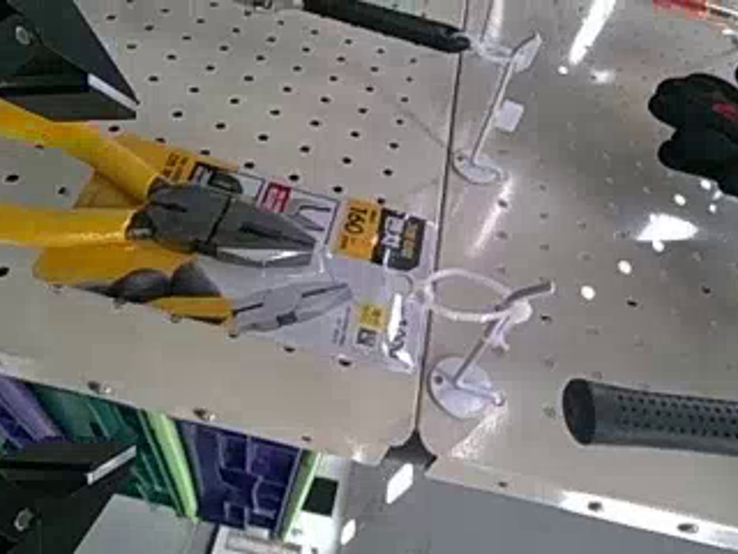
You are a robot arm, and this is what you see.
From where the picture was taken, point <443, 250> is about twelve inches away.
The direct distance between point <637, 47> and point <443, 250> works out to sixteen inches.
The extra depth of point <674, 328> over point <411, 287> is five inches.
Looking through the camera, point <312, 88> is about fifteen inches away.
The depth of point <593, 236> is thirteen inches.
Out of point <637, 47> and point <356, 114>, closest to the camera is point <356, 114>.
